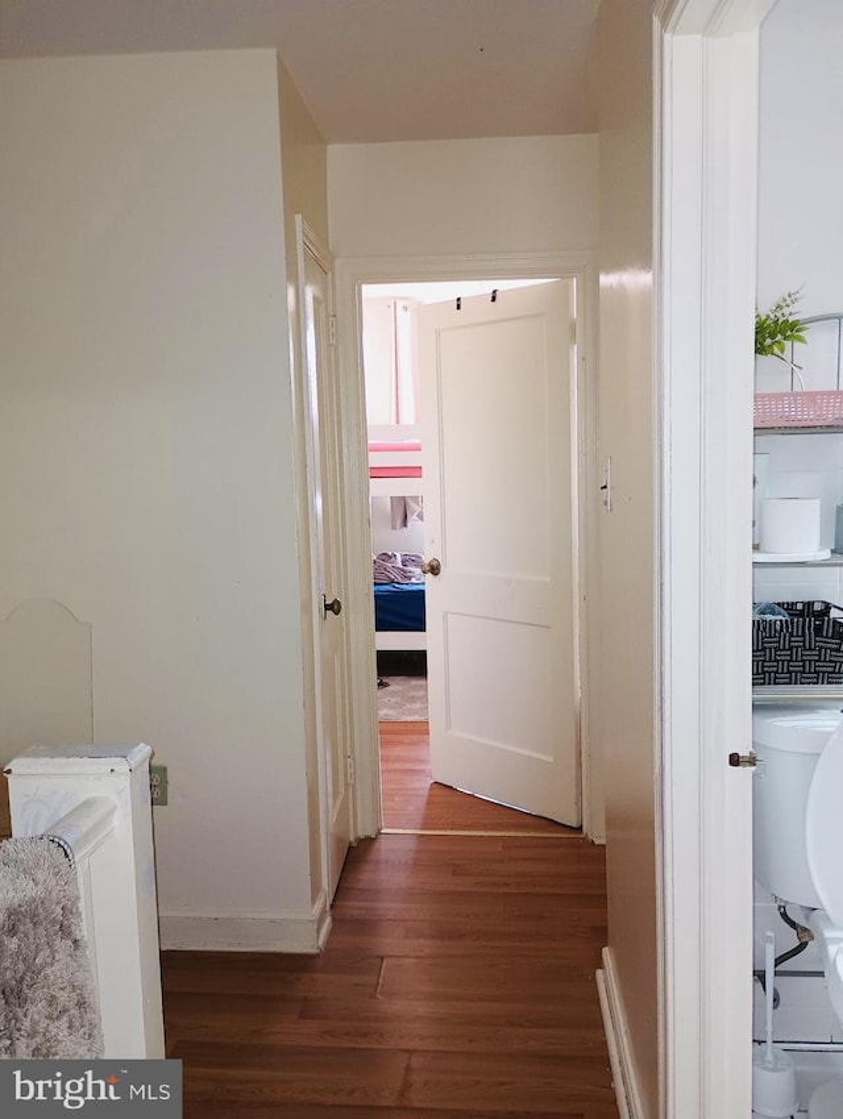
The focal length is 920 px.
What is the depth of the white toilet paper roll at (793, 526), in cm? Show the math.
Edges: (760, 526), (820, 526)
True size ~ 12.0 cm
Size in pixels = 820 - 760 = 60 px
Distance from the camera = focal length * true size / size in pixels = 920 * 12.0 / 60 = 184.0 cm
